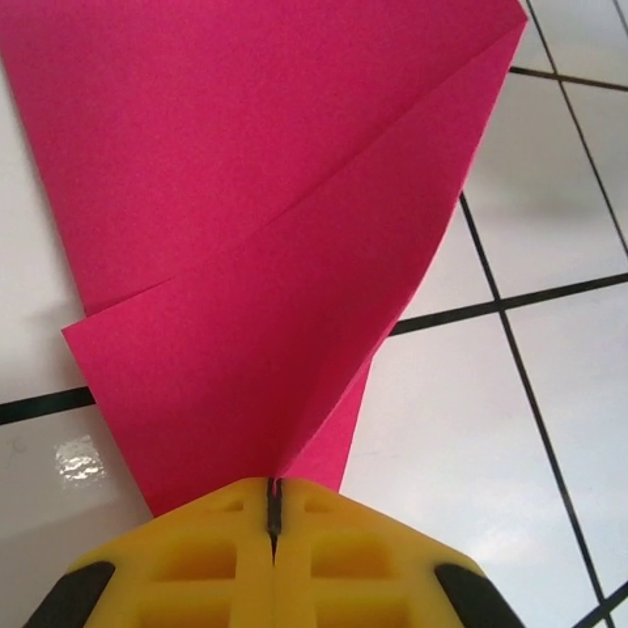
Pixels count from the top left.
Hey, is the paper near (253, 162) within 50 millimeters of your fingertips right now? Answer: no
